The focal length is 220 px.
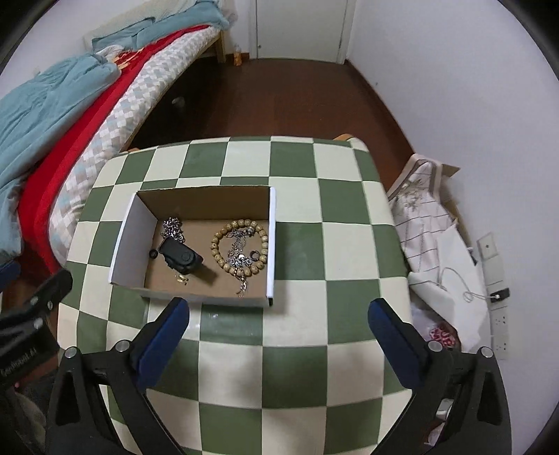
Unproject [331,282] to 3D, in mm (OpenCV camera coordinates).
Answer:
(67, 56, 262)

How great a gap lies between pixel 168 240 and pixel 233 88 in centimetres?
150.9

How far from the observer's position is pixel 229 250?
274 mm

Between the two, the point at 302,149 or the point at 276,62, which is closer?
the point at 302,149

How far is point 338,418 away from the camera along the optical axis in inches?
7.35

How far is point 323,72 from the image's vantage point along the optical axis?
1461 millimetres

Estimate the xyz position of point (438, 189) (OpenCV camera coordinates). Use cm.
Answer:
(60.7, -18.2, 63.1)

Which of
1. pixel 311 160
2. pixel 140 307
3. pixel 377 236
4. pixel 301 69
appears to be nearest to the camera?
pixel 140 307

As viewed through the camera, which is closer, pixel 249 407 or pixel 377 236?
pixel 249 407

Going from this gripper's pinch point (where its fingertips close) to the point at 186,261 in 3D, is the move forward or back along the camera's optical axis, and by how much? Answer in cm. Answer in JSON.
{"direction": "forward", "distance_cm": 8.1}

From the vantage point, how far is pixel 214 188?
23.4cm

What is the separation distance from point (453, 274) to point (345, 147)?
0.52 meters

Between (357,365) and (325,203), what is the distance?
0.749 feet

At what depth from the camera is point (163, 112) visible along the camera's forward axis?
3.737ft

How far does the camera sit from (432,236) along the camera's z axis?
56.9 centimetres

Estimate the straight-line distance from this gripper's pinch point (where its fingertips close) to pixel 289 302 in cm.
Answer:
12.8

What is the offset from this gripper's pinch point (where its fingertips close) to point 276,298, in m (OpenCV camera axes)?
(-0.003, 0.037, 0.123)

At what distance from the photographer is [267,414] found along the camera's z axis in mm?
190

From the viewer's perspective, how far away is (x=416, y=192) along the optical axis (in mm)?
618

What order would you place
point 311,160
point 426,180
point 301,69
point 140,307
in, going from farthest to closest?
point 301,69 > point 426,180 > point 311,160 > point 140,307

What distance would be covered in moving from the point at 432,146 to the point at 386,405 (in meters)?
1.05

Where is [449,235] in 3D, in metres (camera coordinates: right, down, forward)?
(0.589, -0.007, 0.567)

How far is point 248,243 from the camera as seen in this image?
0.28 metres

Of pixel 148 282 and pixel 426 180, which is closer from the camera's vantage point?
pixel 148 282

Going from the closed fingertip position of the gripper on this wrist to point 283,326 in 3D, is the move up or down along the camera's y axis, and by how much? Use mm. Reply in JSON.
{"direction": "down", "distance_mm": 68}

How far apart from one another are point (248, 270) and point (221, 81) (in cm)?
170.4

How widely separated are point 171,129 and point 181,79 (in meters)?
0.85
